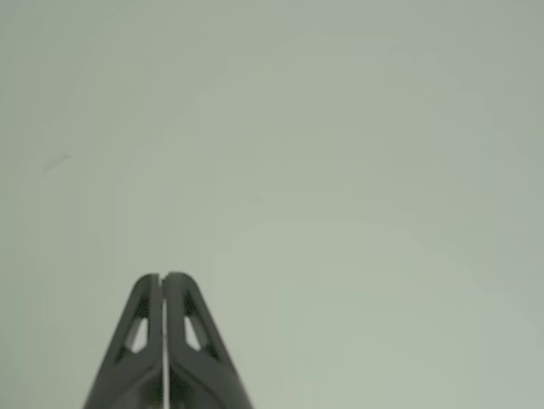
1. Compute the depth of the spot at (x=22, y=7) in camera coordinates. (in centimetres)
47 centimetres.
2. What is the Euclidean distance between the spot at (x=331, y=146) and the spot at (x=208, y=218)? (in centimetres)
17 centimetres.
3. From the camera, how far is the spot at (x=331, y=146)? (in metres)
0.60 metres.
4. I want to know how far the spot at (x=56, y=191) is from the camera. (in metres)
0.55 metres.
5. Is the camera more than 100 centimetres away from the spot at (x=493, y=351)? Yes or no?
No.
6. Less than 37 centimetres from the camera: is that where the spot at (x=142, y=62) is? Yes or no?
No.
